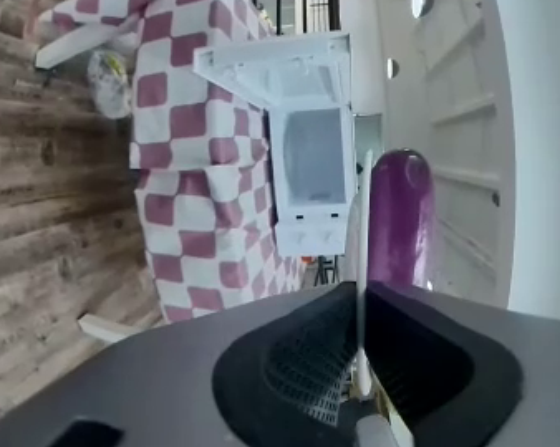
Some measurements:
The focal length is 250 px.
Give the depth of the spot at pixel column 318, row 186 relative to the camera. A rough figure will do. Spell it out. seventy-two centimetres
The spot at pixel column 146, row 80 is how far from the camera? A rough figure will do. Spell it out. forty-seven centimetres
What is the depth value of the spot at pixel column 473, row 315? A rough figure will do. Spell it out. seven centimetres
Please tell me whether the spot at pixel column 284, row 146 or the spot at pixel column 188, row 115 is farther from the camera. the spot at pixel column 284, row 146
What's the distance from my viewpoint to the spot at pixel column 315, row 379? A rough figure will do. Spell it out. nine centimetres
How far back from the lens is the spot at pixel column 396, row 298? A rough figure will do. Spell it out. nine centimetres
